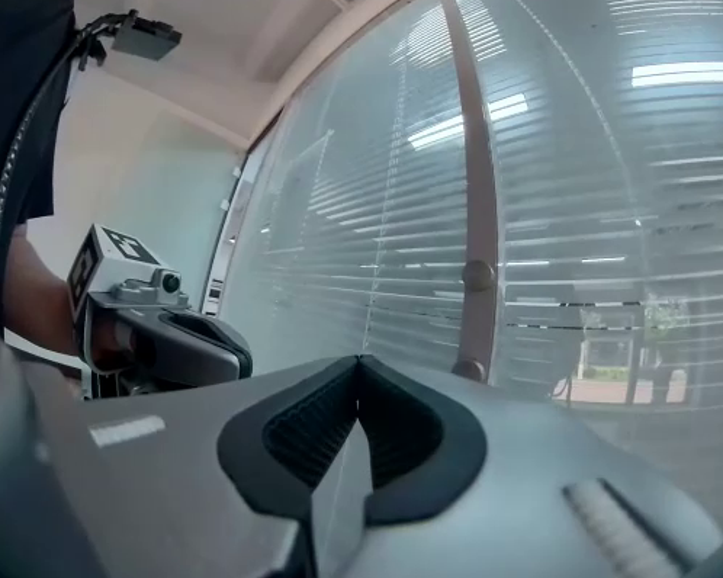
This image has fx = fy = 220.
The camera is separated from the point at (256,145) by 158 centimetres.
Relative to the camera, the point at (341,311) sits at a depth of 39 centimetres.
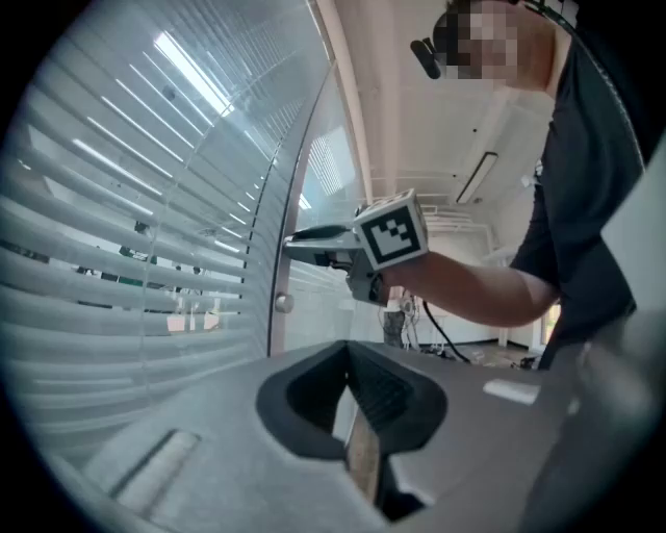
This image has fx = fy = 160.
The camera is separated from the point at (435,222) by 295 centimetres.
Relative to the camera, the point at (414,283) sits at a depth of 20 centimetres.
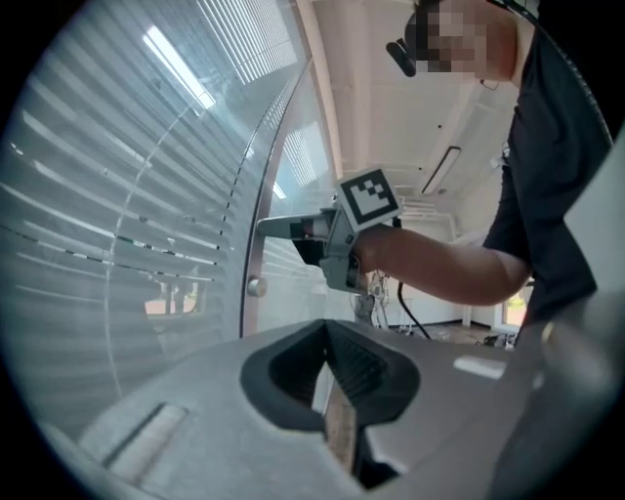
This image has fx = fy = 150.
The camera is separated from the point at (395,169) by 260 centimetres.
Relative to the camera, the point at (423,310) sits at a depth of 281 centimetres.
